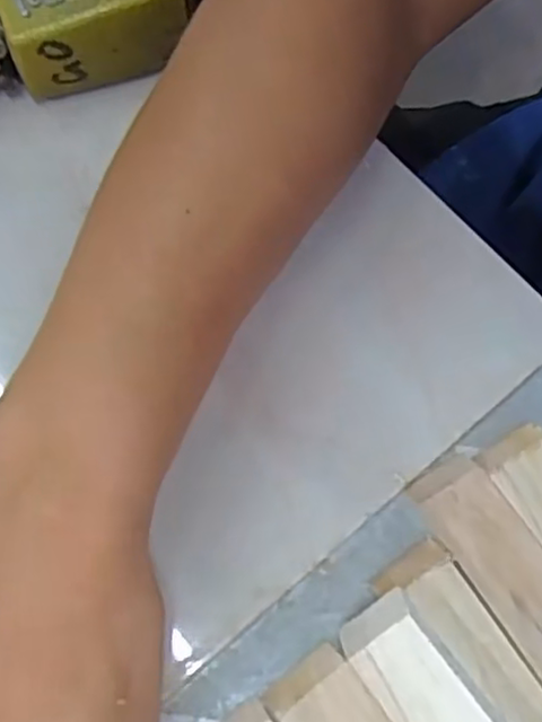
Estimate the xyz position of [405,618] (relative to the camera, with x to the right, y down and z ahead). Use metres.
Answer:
(0.045, 0.086, 0.259)

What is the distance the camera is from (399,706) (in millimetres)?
261

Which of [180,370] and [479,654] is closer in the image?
[180,370]

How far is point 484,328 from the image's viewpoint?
319 millimetres

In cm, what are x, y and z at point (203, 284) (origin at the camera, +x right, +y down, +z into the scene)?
(-2.2, -2.5, 22.9)

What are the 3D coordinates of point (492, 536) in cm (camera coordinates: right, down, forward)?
(8.2, 6.4, 28.3)

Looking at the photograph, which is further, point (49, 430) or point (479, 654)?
point (479, 654)

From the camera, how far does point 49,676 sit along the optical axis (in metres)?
0.213

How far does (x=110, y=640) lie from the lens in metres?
0.220

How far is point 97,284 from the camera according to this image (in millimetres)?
229

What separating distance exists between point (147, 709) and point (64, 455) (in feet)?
0.268

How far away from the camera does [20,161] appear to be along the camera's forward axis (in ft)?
1.082

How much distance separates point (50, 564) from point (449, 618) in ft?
0.472

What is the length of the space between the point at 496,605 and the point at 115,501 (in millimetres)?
146

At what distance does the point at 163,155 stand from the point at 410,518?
0.547 feet

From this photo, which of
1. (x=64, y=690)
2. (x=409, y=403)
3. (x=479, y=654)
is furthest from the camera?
(x=409, y=403)

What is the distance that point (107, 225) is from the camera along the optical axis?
0.236 m

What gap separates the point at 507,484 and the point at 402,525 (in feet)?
0.142

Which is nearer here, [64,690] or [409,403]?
[64,690]

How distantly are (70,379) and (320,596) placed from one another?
0.421 ft

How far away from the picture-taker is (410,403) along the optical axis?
30.3 cm

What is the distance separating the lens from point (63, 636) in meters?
0.214

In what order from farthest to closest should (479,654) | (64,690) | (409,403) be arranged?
1. (409,403)
2. (479,654)
3. (64,690)
